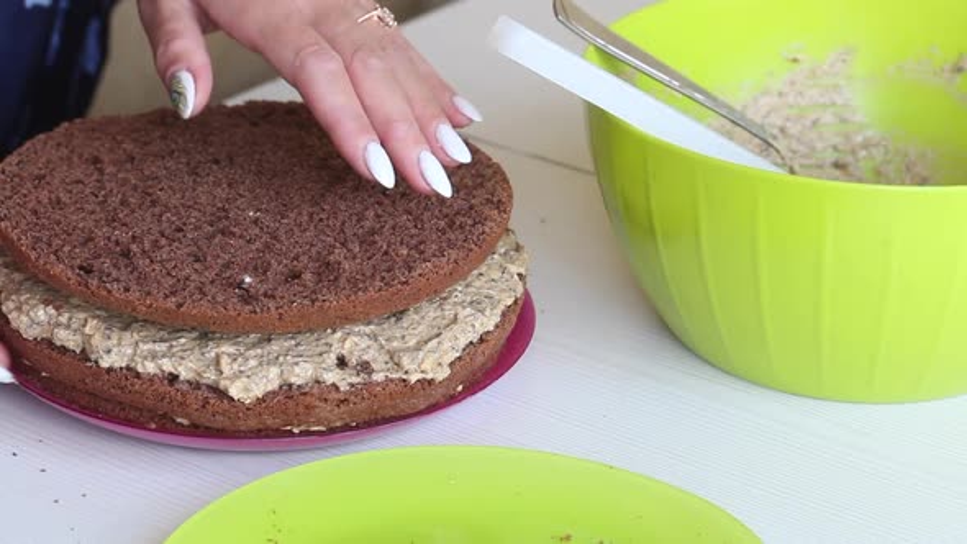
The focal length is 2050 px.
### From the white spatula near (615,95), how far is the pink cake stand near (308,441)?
19.3 centimeters

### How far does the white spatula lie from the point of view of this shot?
85.8 centimeters

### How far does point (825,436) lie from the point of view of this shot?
88.4 centimeters

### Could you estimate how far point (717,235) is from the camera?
85.0 centimeters

